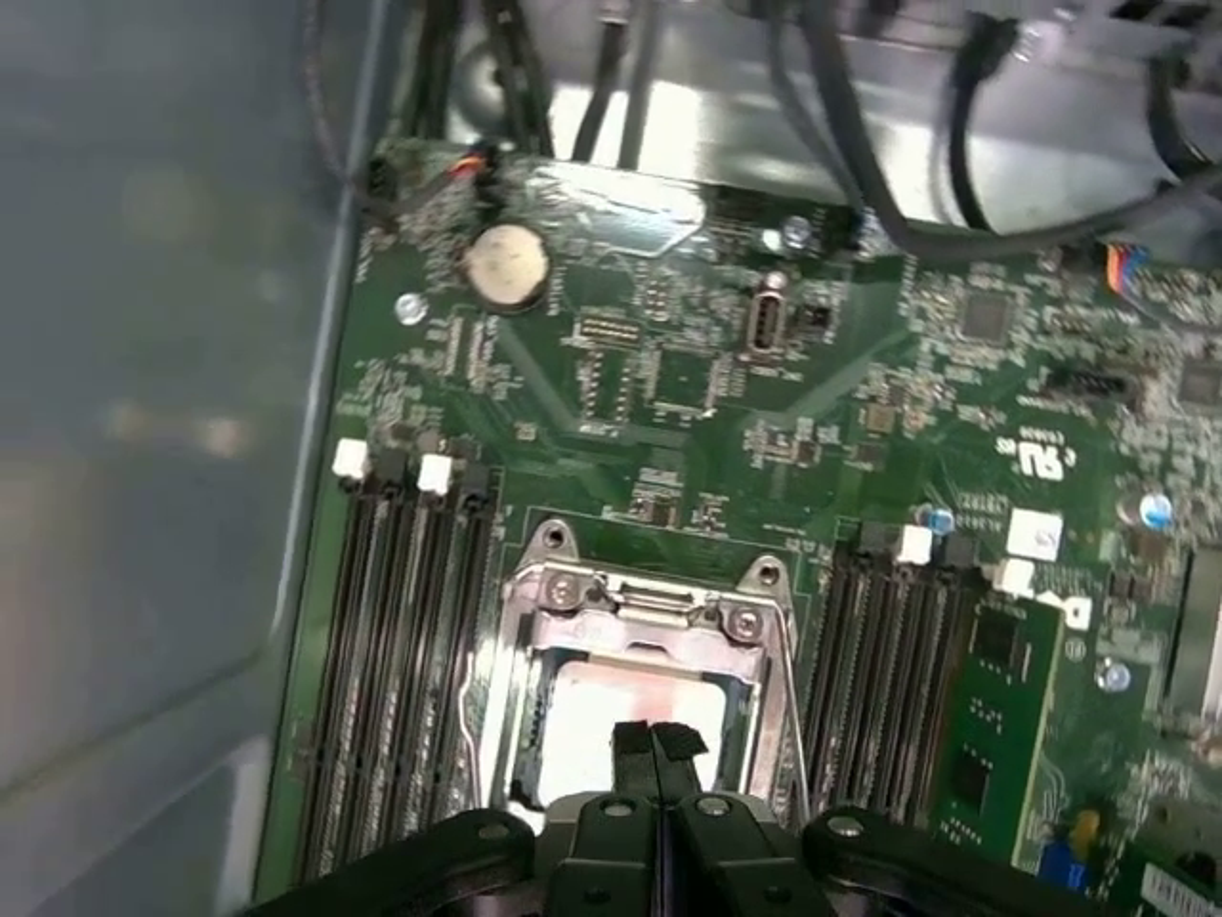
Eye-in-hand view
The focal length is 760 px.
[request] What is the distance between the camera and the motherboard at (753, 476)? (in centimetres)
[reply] approximately 19.5 centimetres
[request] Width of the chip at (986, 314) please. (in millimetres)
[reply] approximately 12 millimetres
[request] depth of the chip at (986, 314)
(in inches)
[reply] approximately 7.6 inches
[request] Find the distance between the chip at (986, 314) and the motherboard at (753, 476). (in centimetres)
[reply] approximately 7.3 centimetres
